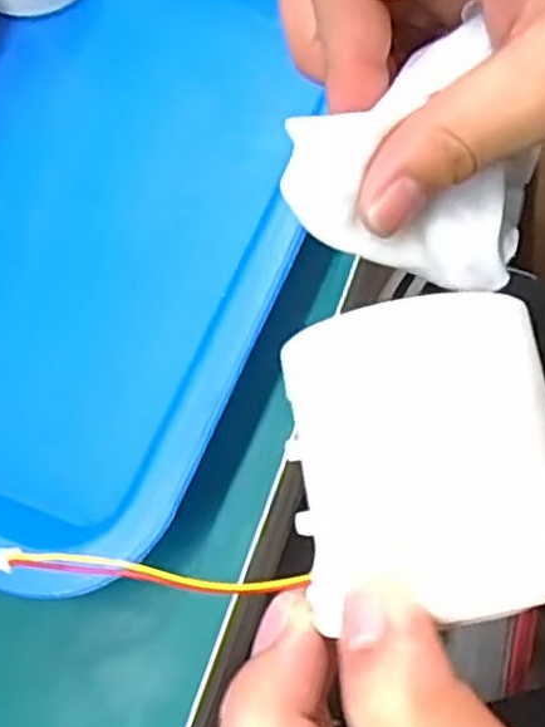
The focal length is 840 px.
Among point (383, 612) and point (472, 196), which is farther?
point (472, 196)

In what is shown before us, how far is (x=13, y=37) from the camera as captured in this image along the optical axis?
0.36 m

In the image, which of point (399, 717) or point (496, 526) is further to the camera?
point (496, 526)

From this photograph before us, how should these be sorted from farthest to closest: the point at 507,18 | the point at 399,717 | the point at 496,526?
1. the point at 507,18
2. the point at 496,526
3. the point at 399,717

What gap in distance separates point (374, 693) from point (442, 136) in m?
0.13

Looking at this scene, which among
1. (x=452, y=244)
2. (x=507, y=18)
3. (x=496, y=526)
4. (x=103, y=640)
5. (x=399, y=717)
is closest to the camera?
(x=399, y=717)

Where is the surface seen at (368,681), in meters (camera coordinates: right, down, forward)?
(0.015, 0.049, 0.126)

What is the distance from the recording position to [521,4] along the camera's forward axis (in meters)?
0.19

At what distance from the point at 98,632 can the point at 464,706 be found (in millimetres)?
178

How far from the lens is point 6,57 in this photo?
0.36 meters

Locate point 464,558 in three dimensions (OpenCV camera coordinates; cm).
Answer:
(3.3, 3.4, 14.1)

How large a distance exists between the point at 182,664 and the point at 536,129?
0.623 feet

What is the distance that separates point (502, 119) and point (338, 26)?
43mm

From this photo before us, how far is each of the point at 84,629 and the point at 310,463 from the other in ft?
0.49

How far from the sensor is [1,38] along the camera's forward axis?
35.6 cm

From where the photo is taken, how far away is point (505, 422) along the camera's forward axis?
0.15 metres

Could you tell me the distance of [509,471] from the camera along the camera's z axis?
14.9 cm

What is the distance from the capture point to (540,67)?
7.48 inches

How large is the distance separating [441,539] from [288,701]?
0.04 metres

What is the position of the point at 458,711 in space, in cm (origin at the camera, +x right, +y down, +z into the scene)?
(2.8, 5.3, 12.2)

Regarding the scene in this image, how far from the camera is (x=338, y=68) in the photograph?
20.2cm

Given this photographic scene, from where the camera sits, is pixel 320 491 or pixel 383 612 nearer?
pixel 383 612

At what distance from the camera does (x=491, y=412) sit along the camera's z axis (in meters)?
0.15
